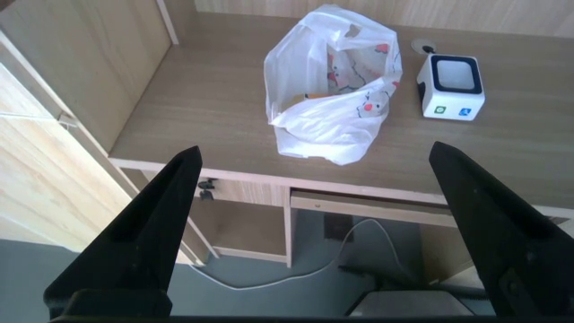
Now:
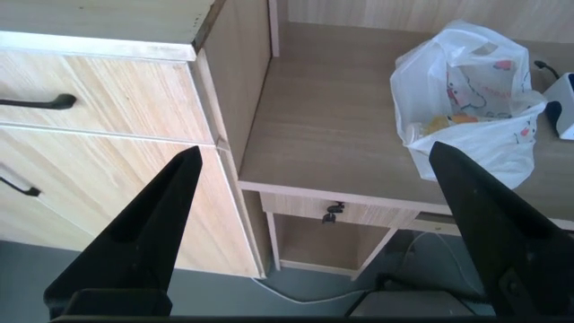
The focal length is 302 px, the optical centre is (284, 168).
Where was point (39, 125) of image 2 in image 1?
out of view
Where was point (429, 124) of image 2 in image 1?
[288, 101]
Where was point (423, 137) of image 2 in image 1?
[281, 114]
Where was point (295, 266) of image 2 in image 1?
[232, 254]
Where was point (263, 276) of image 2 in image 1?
[199, 263]
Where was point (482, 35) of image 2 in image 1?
[345, 18]
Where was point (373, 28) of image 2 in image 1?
[278, 17]
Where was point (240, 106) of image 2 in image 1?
[100, 86]
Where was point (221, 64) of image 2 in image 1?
[44, 41]
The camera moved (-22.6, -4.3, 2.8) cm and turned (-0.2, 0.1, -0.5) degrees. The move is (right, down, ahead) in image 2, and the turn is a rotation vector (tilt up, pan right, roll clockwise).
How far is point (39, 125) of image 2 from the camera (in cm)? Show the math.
Match in image 1: out of view, so can't triangulate
Depth ≈ 40.0 cm
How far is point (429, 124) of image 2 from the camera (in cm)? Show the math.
Match in image 1: (288, 101)
Lens distortion: small
With the camera's turn undone = (288, 101) rotated by (0.2, -0.1, 0.5) degrees = (288, 100)
Parallax in x = 288 − 429 = -141 px
Pixels from centre = 288 − 284 = 4 px
Depth = (focal length × move right − pixels from centre × move ahead) / parallax = (302 × (-22.6) − 4 × 2.8) / (-141) = (-6825.2 − 11.2) / (-141) = -6836.4 / (-141) = 48.5 cm
